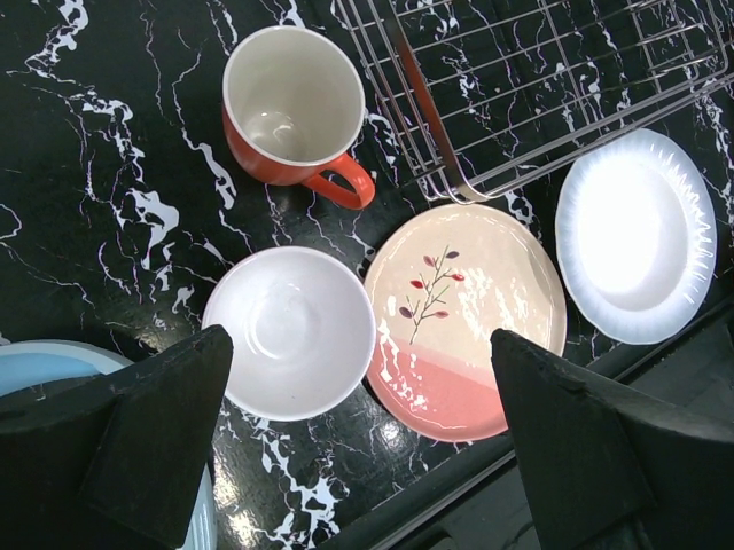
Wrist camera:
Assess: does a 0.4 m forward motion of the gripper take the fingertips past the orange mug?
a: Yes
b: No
a
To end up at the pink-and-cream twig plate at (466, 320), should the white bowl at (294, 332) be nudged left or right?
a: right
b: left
a
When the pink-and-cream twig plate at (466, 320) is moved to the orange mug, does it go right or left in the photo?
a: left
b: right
a
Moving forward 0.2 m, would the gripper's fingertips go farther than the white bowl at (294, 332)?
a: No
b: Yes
b
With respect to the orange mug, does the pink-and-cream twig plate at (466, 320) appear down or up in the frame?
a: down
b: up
a
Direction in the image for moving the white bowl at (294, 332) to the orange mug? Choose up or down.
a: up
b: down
a
